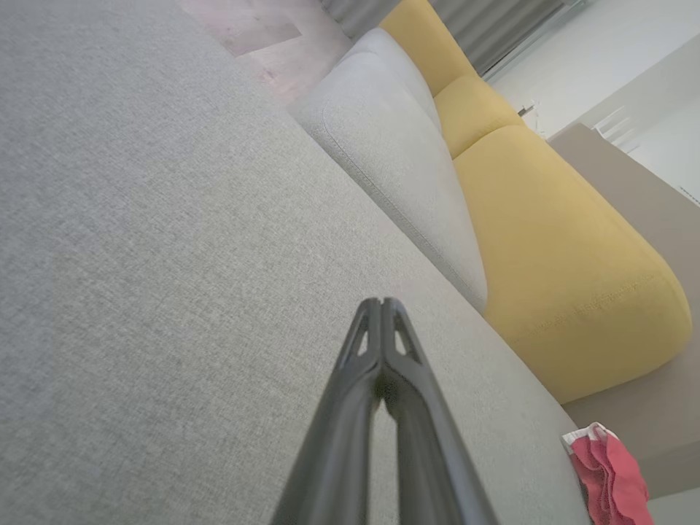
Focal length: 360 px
How much deeper does pixel column 611, row 56 sit in the image than pixel column 567, row 208? Report lengths in millimetres. Roughly is fine.
=> 959 millimeters
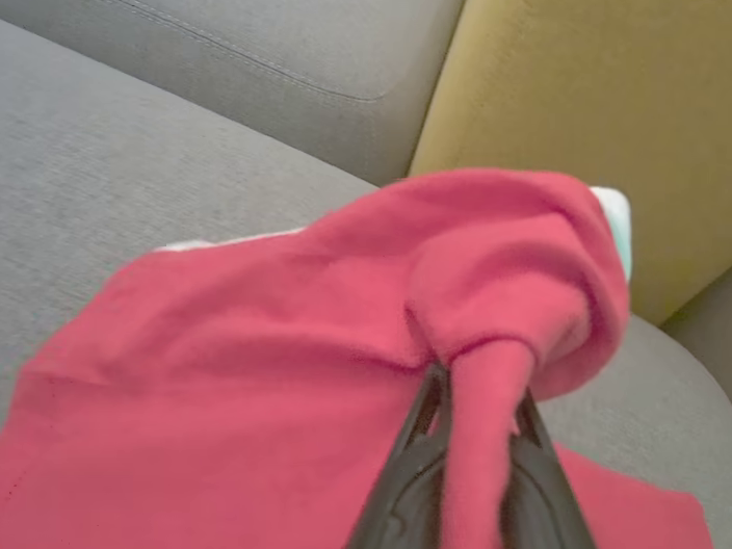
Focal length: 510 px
How much deeper does pixel column 437, row 128 sit in the image than pixel column 23, row 278? Report lengths in millimetres. Roughly is fine.
=> 255 millimeters
